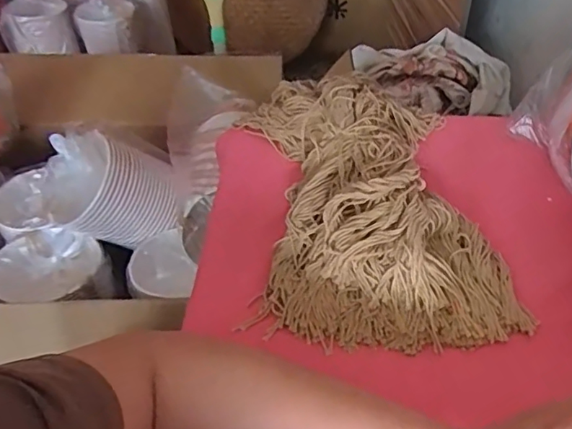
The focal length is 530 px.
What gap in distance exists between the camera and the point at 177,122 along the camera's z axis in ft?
3.986

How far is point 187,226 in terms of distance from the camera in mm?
788

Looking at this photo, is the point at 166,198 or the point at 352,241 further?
the point at 166,198

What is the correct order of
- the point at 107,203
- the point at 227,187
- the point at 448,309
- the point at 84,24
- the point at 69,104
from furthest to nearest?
the point at 84,24
the point at 69,104
the point at 107,203
the point at 227,187
the point at 448,309

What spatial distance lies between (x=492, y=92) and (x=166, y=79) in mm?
678

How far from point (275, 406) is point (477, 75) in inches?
36.48

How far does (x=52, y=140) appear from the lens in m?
0.880

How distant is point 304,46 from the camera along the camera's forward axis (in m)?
2.380

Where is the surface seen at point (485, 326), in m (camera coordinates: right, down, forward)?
(0.157, 0.089, 0.400)

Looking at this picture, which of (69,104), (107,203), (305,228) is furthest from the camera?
(69,104)

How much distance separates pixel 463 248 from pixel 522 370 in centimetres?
11.4

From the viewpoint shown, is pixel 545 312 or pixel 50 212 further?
pixel 50 212

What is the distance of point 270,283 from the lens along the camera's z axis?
0.451m

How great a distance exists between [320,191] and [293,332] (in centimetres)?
13.3

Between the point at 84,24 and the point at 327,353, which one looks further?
the point at 84,24

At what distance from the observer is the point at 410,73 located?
1115 millimetres

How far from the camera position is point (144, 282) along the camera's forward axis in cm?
90.5

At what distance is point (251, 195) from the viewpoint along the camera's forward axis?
537mm

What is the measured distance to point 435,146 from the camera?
0.606m

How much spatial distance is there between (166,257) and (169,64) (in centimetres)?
46.6

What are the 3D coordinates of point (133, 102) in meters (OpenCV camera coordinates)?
(-0.323, -0.241, 1.215)

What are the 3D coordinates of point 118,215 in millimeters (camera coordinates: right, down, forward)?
(-275, 2, 944)

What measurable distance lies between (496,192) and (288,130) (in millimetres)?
237
